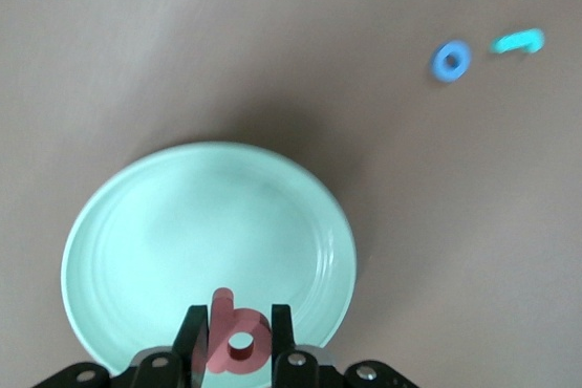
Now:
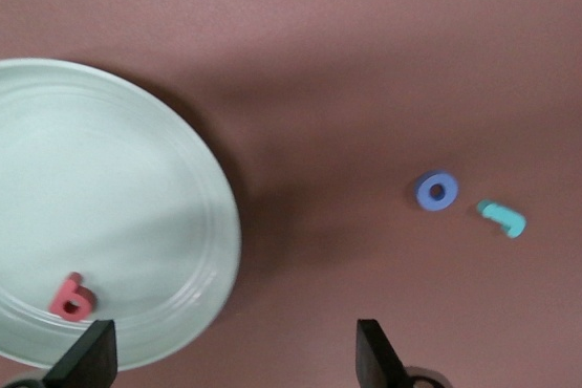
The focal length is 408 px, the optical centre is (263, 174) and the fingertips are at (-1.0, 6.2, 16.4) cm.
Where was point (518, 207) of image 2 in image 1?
[525, 24]
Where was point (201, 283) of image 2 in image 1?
[328, 248]
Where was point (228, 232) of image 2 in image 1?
[320, 199]
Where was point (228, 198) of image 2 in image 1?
[306, 178]
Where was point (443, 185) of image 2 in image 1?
[453, 51]
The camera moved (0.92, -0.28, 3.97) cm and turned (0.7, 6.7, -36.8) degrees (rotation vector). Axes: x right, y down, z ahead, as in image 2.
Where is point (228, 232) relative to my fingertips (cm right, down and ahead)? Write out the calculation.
In image 1: (320, 199)
Lens distortion: small
Without the rotation = (320, 199) rotated by (-0.7, -6.7, 36.8) degrees = (247, 218)
Shift in x = 247 - 228 = 19 px
Pixels from centre = 247 - 263 = -16 px
Depth = (focal length · move right - pixels from centre · move ahead) / shift = (408 · 0.92 - (-16) · 3.97) / 19 = (375.36 - (-63.52)) / 19 = 438.88 / 19 = 23.1 cm
Right of the camera = (x - centre x) · depth / focal length = (228 - 263) · 23.1 / 408 = -2.0 cm
Down from the camera = (y - centre y) · depth / focal length = (232 - 174) · 23.1 / 408 = 3.3 cm
From the fingertips = (right, down, depth) - fingertips = (-2.0, 3.3, 23.1) - (-1.0, 6.2, 16.4) = (-1.0, -2.9, 6.7) cm
Between the fingers? no
